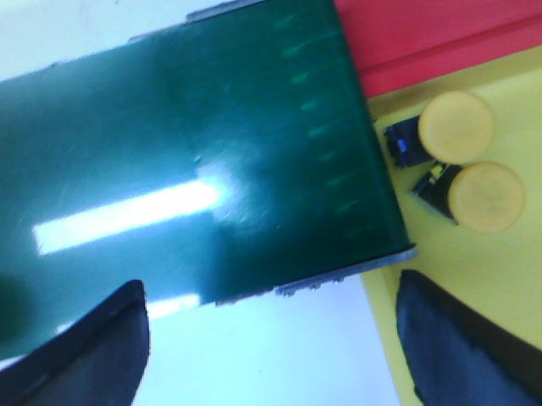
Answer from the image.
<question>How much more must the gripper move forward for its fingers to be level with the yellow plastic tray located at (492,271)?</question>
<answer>15.4 centimetres</answer>
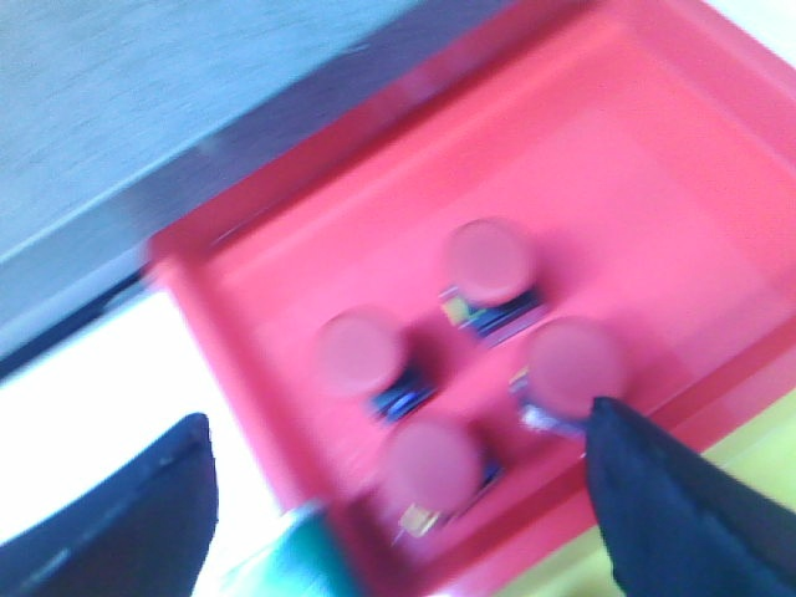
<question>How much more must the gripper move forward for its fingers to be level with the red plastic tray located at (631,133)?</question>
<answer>24.7 centimetres</answer>
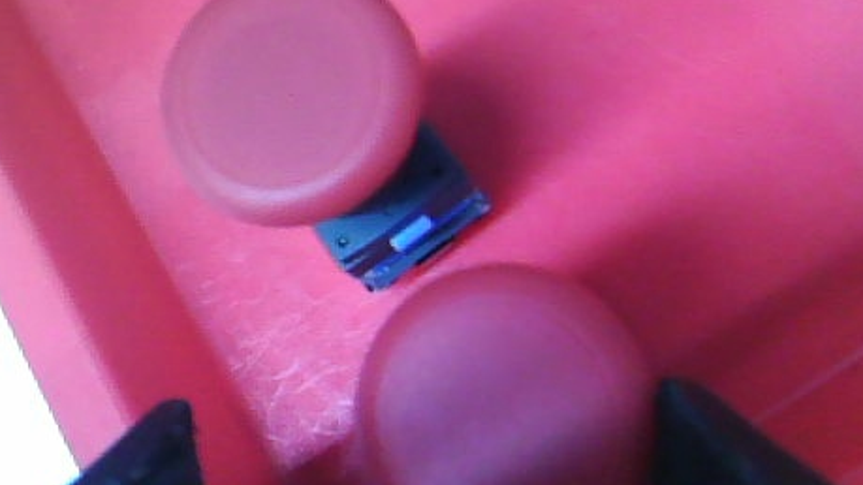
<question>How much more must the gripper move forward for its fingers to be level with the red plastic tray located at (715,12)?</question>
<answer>10.2 centimetres</answer>
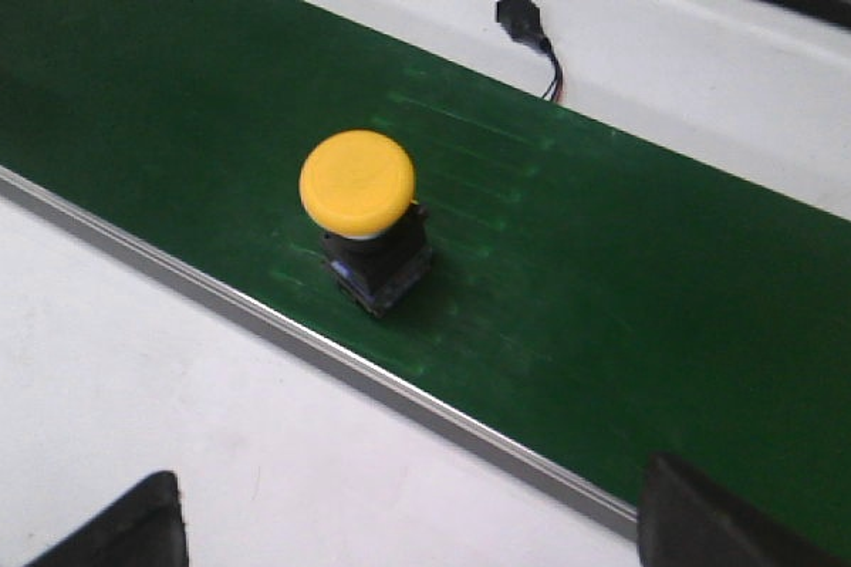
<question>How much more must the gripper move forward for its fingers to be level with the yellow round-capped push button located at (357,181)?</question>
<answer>12.4 centimetres</answer>
